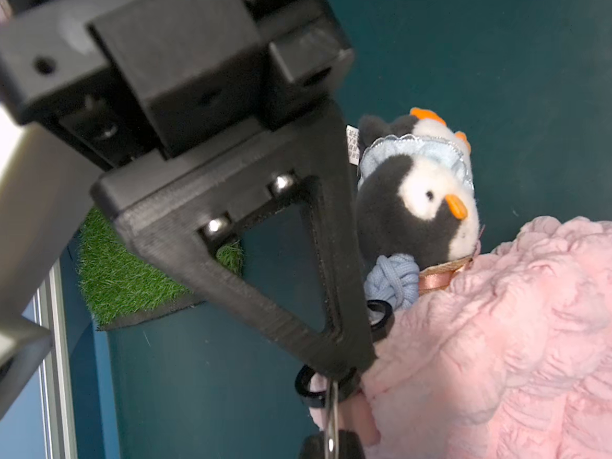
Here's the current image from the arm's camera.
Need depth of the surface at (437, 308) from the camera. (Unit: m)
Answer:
About 0.114 metres
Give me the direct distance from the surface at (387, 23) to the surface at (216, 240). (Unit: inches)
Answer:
About 10.3 inches
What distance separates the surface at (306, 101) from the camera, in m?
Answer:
About 0.081 metres
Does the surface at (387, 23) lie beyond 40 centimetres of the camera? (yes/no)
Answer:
No
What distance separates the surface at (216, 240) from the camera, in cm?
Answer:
About 8.5 centimetres
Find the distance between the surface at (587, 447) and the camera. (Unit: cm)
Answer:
About 11.7 centimetres
